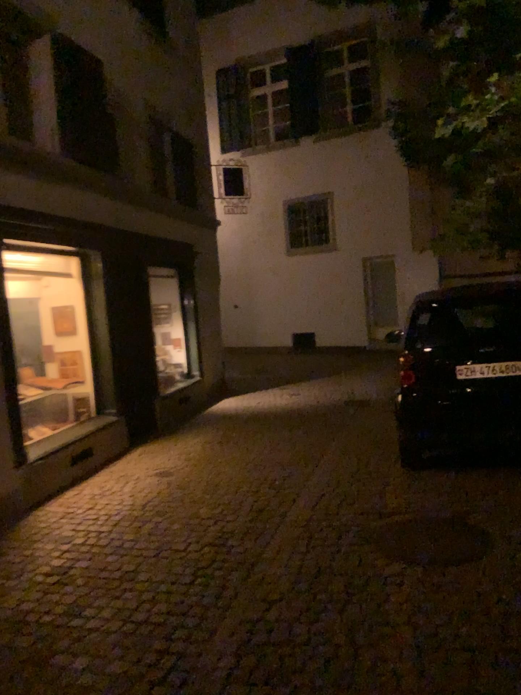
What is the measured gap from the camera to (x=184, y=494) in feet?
15.7

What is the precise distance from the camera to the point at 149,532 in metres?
4.07

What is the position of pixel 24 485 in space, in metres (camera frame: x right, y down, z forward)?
(-1.89, 1.17, 4.68)

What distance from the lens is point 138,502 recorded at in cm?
464

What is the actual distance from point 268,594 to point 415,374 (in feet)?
7.93

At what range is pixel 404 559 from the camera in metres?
3.38

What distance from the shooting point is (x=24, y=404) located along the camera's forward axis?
4.85m

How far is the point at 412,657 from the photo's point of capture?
249cm

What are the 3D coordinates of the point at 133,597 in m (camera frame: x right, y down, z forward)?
(-0.70, 1.42, 3.21)

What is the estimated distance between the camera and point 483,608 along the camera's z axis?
9.14ft

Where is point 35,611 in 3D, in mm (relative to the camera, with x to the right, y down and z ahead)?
(-1203, 1454, 3125)

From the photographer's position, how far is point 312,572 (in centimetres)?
335

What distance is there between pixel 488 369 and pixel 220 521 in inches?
95.5

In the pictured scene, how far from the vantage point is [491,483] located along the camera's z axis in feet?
14.2

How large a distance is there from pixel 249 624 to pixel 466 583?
114 cm
